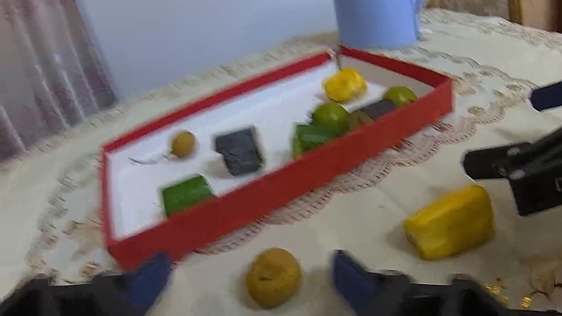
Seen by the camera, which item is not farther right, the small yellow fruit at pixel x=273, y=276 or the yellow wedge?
The small yellow fruit.

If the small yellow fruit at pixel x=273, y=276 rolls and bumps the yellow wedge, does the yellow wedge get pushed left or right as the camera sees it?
Right.

